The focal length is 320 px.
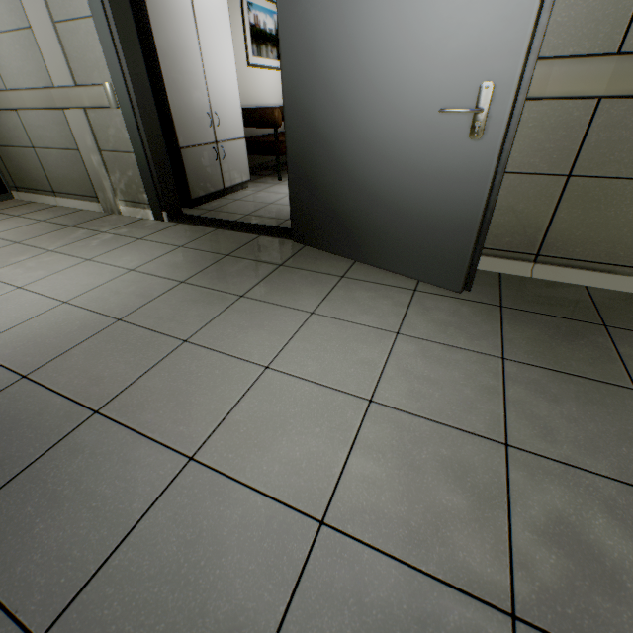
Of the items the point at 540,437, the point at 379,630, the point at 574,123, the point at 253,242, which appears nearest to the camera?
the point at 379,630

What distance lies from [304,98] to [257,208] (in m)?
1.78

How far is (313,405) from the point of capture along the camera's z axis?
4.25 ft

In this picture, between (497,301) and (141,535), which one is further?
(497,301)

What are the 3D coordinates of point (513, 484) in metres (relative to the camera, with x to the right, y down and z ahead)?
(0.63, 0.54, 1.02)

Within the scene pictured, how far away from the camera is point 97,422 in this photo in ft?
4.08

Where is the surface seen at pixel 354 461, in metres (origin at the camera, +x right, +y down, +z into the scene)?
(0.13, 0.50, 1.09)

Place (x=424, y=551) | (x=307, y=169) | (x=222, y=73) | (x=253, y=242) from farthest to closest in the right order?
(x=222, y=73), (x=253, y=242), (x=307, y=169), (x=424, y=551)

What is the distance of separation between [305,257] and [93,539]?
2.03 metres

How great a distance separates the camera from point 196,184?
12.1 feet

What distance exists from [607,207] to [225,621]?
258 centimetres

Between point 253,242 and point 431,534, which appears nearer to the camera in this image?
point 431,534

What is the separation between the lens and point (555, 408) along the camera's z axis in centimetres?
126

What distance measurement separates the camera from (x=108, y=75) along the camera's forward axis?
276cm

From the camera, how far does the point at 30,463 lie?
1.11 meters

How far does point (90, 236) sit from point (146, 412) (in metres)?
2.55

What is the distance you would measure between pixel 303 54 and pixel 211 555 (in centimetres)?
250

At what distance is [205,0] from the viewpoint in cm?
327

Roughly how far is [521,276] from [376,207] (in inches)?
44.2

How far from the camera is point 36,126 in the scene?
11.3 ft

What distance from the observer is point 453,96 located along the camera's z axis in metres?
1.53

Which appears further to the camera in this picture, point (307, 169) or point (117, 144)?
point (117, 144)

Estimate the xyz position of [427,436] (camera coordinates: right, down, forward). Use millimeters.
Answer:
(409, 442, 1164)
